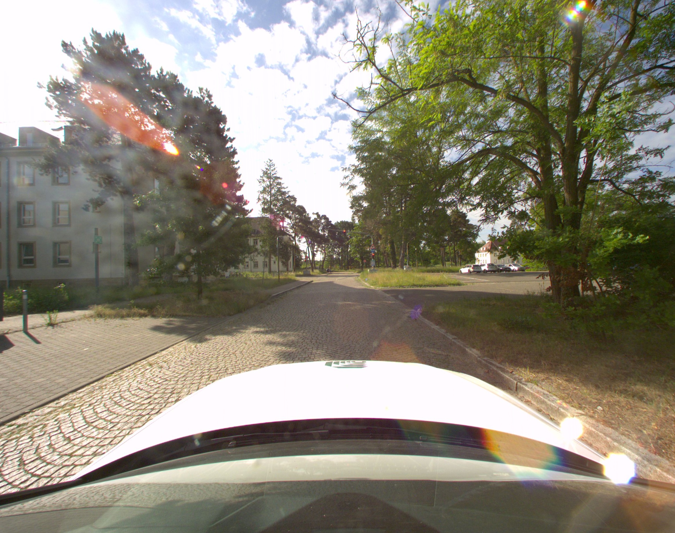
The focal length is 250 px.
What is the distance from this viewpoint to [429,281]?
62.8 ft

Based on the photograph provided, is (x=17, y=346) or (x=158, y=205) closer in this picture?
(x=17, y=346)

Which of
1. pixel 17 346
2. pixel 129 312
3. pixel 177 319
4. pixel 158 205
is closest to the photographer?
pixel 17 346

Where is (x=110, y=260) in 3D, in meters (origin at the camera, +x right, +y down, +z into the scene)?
(-19.85, -0.35, 21.60)

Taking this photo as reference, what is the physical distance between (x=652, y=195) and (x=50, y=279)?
1445 inches

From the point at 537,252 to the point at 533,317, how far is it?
2433 millimetres

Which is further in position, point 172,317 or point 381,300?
point 381,300

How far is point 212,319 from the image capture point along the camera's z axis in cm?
851

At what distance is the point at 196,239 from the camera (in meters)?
10.9

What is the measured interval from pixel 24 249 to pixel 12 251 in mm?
748

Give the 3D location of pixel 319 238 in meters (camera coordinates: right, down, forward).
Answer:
(-5.44, -6.24, 59.83)

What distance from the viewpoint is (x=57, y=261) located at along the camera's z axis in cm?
2181

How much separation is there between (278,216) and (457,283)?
135 ft

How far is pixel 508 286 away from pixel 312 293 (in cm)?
1277

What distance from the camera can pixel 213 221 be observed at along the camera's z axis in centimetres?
1220

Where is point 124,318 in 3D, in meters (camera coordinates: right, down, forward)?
(-7.31, 1.77, 8.49)

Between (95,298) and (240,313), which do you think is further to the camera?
(95,298)

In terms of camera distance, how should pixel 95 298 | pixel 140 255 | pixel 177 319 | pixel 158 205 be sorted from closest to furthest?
pixel 177 319
pixel 158 205
pixel 95 298
pixel 140 255

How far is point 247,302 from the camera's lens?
419 inches

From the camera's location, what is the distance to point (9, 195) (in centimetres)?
2163

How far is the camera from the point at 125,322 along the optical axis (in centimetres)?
796

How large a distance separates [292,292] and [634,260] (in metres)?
15.3

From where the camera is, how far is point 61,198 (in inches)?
854
